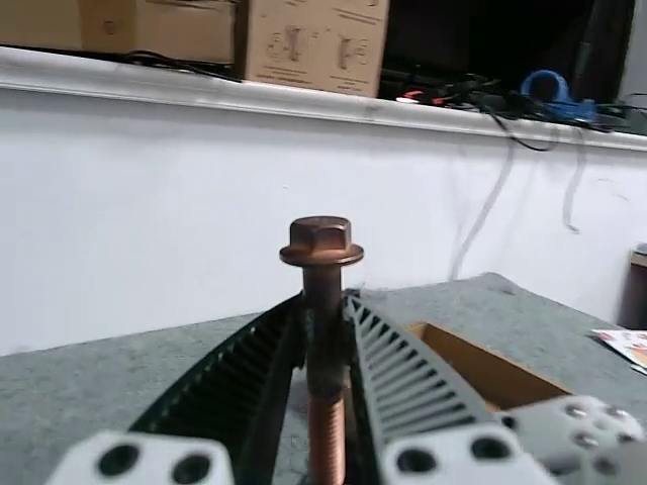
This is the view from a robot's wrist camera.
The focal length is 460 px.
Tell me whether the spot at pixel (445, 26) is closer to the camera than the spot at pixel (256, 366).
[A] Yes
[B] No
[B] No

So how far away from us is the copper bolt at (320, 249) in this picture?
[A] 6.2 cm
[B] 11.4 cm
[B] 11.4 cm

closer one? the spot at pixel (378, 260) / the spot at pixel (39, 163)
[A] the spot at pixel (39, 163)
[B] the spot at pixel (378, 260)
[A] the spot at pixel (39, 163)

